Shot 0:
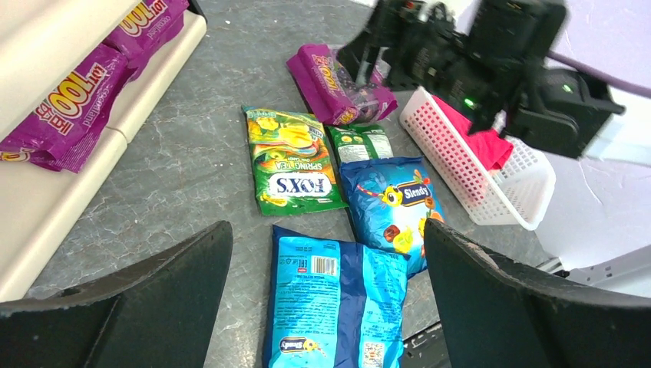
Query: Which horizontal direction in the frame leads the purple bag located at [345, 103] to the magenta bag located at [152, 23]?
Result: Left.
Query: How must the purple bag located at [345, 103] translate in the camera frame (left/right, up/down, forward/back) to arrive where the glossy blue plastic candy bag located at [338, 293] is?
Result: Left: 0.6 inches, down: 10.2 inches, back: 5.5 inches.
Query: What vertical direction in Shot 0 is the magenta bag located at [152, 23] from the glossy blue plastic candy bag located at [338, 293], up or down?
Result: Up.
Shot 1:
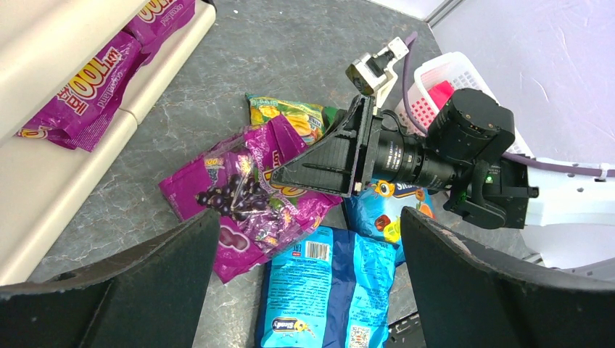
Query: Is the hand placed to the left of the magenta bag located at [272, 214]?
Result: No.
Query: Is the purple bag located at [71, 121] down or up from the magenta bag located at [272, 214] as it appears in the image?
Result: Up.
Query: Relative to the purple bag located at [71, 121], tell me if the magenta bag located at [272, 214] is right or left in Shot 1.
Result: Right.
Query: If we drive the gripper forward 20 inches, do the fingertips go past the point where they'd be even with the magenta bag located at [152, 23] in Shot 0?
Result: Yes.
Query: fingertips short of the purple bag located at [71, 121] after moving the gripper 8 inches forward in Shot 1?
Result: No.
